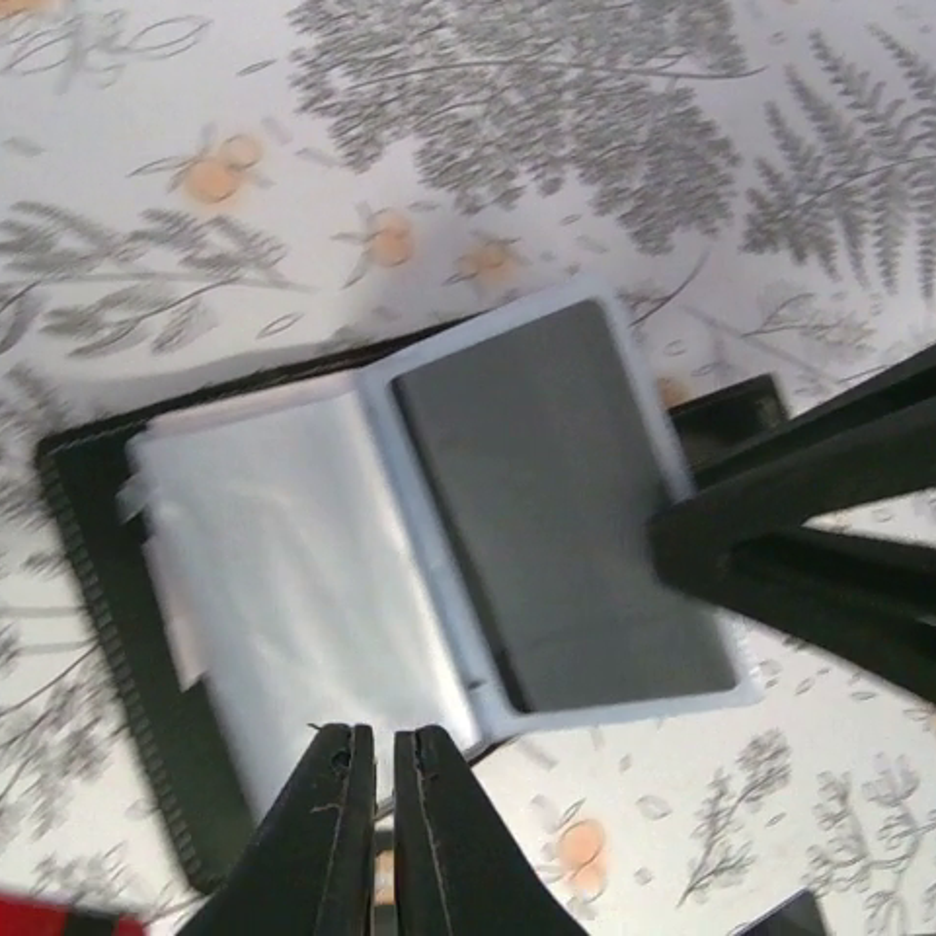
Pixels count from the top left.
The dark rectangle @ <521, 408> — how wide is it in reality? around 0.049 metres
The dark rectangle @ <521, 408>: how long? around 0.085 metres
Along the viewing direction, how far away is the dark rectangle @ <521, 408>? around 0.180 metres
